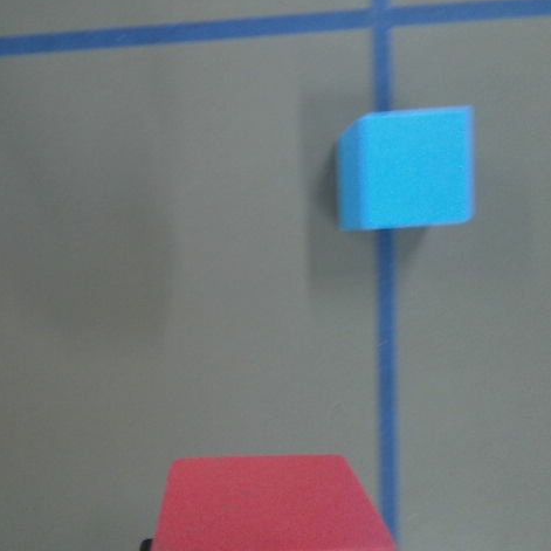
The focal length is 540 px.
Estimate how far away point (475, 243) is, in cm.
29.4
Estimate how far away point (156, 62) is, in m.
0.29
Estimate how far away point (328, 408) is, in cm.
30.3
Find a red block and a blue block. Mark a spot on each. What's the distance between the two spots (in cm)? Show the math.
Red block: pixel (273, 503), depth ≈ 13.4 cm
Blue block: pixel (405, 162), depth ≈ 24.1 cm
Difference in the image plane ≈ 12.6 cm
Depth difference = 24.1 - 13.4 = 10.7 cm
Straight-line distance = sqrt(difference in the image plane^2 + depth difference^2) = sqrt(12.6^2 + 10.7^2) = 16.5 cm
